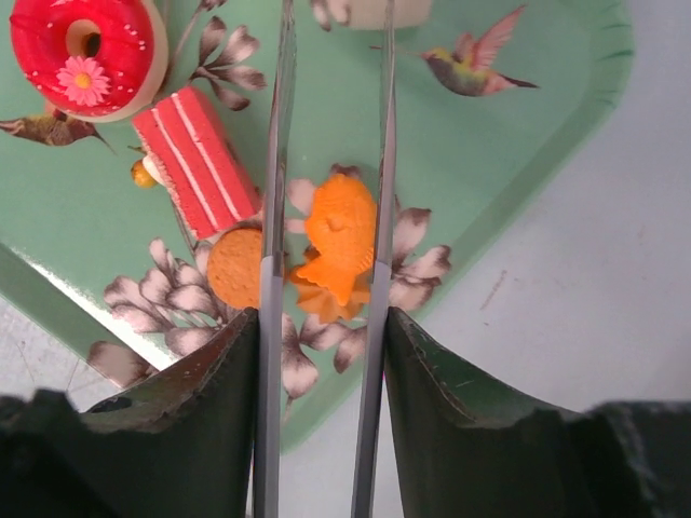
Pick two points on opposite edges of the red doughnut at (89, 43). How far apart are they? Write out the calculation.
Physical size ≈ 6.5 cm
Opposite edges: (17, 60), (167, 60)
Size in the image = 167 − 17 = 150 px
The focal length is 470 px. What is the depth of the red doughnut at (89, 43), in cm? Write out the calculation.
Depth = focal length × physical size ÷ size in the image = 470 × 6.5 ÷ 150 = 20.4 cm
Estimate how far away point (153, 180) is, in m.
0.23
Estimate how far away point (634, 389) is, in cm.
26.5
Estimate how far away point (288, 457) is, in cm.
27.7
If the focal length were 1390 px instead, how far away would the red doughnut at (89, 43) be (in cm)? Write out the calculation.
Depth = focal length × physical size ÷ size in the image = 1390 × 6.5 ÷ 150 = 60.2 cm
